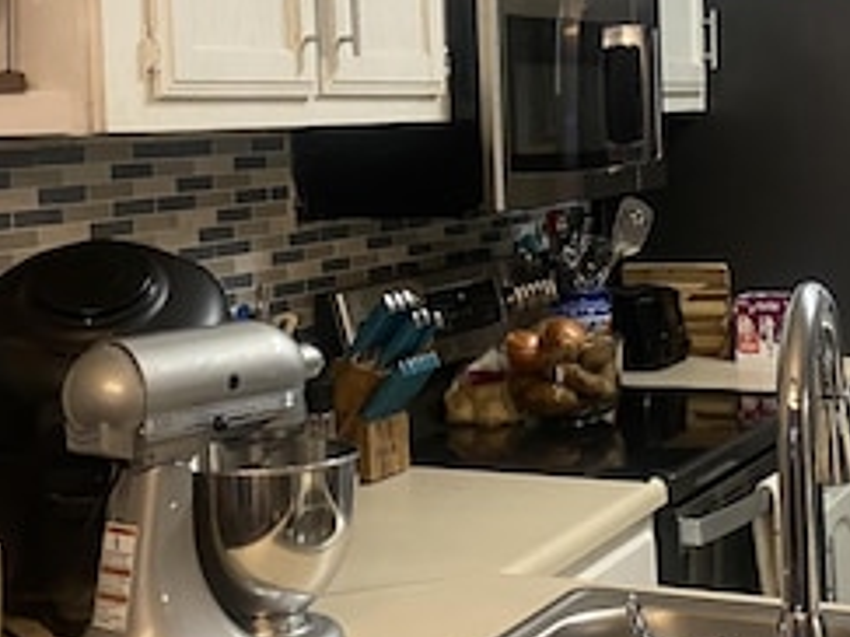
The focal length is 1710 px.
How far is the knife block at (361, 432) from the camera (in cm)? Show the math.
Endpoints: (338, 362), (398, 476)
True size ≈ 18.9 cm
Size in the image = sqrt((398 - 338)^2 + (476 - 362)^2) = 129 px
Depth = focal length * true size / size in the image = 1710 * 18.9 / 129 = 250.5 cm
